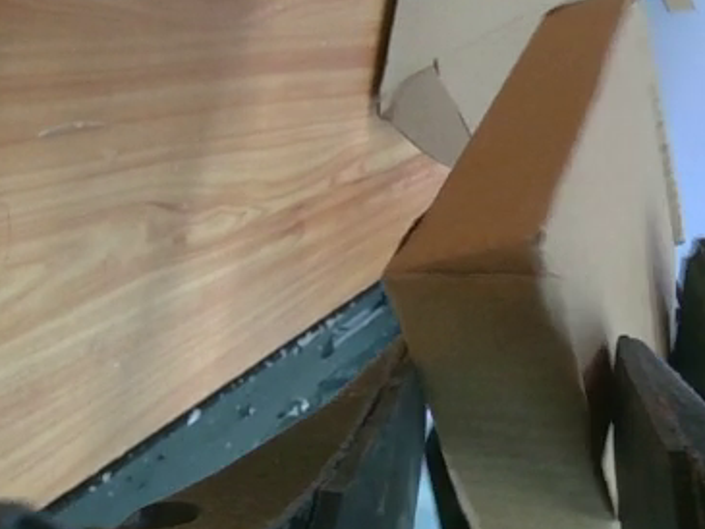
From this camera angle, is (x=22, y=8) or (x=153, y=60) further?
(x=153, y=60)

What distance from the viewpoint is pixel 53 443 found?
0.254 m

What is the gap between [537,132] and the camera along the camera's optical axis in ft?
0.459

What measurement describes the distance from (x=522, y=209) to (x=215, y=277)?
0.624 feet

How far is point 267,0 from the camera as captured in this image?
255 mm

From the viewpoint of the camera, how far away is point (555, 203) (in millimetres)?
117

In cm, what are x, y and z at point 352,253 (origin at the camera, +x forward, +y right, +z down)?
(39.6, 0.2, -0.5)

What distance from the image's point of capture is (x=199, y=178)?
264 mm

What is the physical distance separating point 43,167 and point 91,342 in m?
0.061

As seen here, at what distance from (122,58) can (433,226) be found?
0.121 metres

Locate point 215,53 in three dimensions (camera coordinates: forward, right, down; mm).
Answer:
(245, -37, -60)

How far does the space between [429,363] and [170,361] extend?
0.593 ft

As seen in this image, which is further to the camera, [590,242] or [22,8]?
[22,8]

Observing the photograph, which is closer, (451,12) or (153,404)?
(153,404)

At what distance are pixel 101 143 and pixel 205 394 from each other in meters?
0.129

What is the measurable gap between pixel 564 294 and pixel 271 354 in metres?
0.255

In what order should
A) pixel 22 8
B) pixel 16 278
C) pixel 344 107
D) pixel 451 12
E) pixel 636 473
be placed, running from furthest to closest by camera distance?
pixel 451 12
pixel 344 107
pixel 16 278
pixel 22 8
pixel 636 473

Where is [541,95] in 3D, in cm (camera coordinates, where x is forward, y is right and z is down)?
(15.3, 3.6, -3.2)

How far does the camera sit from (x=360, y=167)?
362 millimetres

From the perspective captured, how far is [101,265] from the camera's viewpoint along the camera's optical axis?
241 mm

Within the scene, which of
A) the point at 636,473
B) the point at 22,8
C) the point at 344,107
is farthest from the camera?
the point at 344,107

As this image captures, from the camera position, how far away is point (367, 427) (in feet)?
0.373

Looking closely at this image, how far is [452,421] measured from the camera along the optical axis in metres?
0.131
